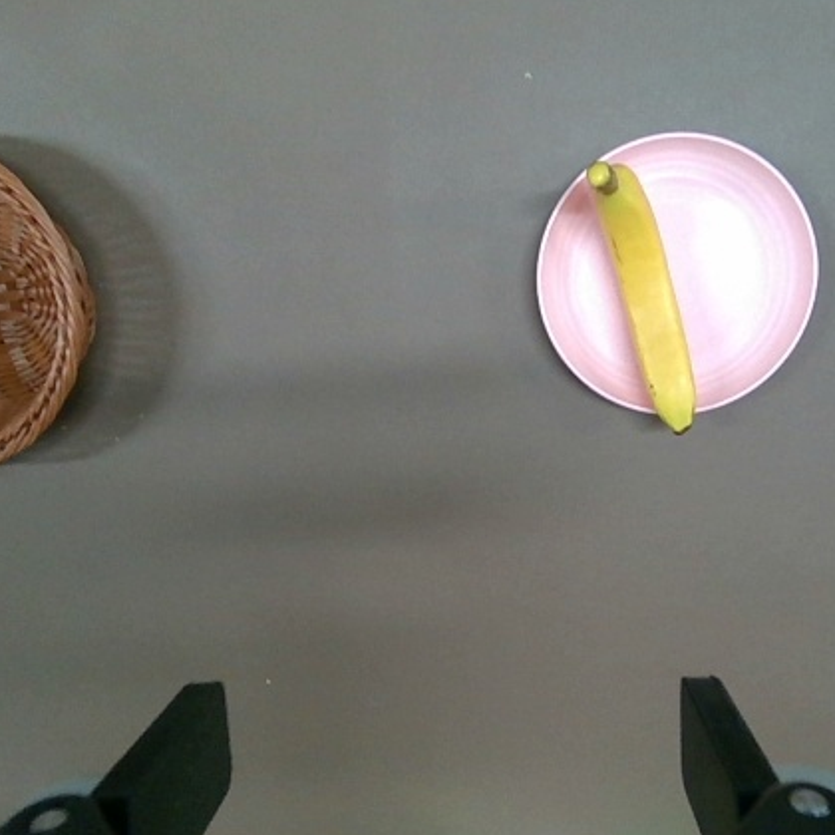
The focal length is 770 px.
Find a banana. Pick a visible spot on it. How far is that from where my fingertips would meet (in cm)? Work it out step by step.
Where the fingertips would meet: pixel (455, 691), depth ≈ 16.4 cm
Banana: pixel (627, 217), depth ≈ 49.7 cm
Ahead = object depth - fingertip depth = 49.7 - 16.4 = 33.3 cm
Right of the fingertips ≈ 8.9 cm
Down from the fingertips ≈ -18.5 cm
Distance = sqrt(ahead^2 + right^2 + down^2) = sqrt(33.3^2 + 8.9^2 + (-18.5)^2) = 39.1 cm
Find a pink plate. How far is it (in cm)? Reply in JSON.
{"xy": [736, 233], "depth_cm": 54.9}
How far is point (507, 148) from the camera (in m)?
0.554
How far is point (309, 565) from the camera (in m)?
0.628
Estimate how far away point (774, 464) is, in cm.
58.9
